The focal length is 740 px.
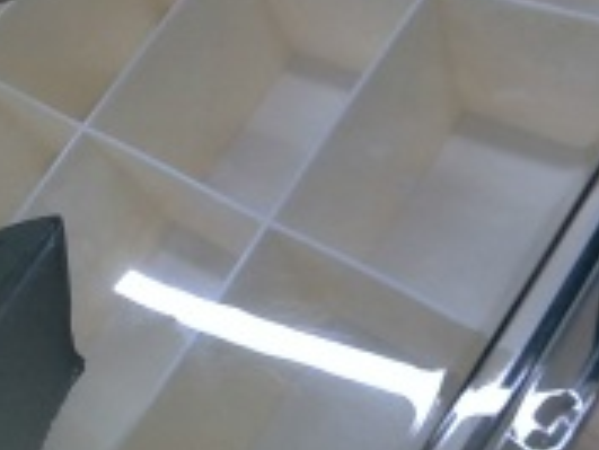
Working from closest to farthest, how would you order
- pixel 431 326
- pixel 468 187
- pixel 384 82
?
pixel 431 326
pixel 384 82
pixel 468 187

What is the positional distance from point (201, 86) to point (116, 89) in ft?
0.090

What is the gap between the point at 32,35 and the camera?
20.8 cm

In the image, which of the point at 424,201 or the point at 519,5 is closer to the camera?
the point at 519,5

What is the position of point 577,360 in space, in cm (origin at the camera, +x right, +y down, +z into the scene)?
(2.8, 1.4, 7.5)

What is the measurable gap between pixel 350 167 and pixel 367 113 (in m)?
0.012

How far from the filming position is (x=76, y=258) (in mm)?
183

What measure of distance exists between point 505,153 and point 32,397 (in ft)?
0.441

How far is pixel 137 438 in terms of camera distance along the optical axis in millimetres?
136

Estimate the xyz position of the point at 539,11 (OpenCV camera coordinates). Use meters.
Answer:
(0.046, -0.041, 0.144)

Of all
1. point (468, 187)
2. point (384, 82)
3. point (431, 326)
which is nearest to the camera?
point (431, 326)

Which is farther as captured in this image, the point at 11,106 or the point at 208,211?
the point at 11,106

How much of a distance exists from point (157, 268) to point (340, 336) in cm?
5.7

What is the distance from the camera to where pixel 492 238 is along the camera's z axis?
177 mm

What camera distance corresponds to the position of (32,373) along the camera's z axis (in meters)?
0.085

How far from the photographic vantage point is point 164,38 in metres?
0.177

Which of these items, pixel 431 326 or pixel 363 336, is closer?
pixel 431 326

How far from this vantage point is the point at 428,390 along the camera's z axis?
167mm

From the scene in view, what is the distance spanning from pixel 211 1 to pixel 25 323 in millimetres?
123

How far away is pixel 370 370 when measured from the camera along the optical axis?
172mm

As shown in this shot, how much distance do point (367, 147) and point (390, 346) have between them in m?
0.045

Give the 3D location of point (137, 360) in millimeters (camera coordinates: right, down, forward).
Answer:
(-43, 36, 194)

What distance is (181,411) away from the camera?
0.471 feet
